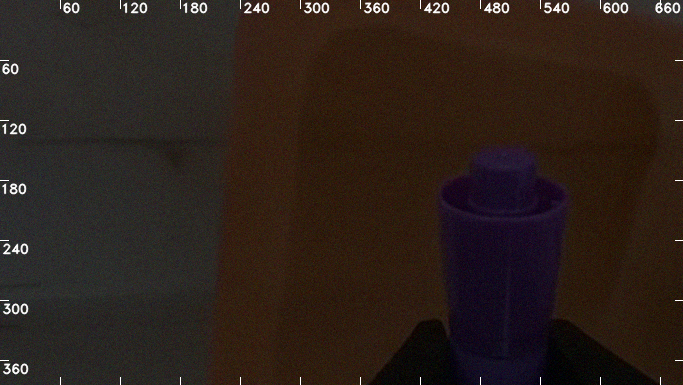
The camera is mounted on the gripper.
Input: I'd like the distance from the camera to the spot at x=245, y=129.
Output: Roughly 183 millimetres
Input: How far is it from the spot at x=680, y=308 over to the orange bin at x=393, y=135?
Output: Roughly 114 millimetres
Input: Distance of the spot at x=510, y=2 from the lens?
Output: Roughly 173 millimetres
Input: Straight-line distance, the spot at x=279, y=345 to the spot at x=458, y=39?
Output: Roughly 107 millimetres
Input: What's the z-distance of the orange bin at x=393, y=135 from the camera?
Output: Roughly 184 millimetres
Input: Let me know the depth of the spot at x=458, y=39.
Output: Roughly 177 millimetres
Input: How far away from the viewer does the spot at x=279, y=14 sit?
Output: Roughly 176 millimetres
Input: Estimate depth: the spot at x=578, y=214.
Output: Roughly 189 millimetres
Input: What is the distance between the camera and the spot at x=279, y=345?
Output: Roughly 200 millimetres
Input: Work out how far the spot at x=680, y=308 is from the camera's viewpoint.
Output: Roughly 196 millimetres
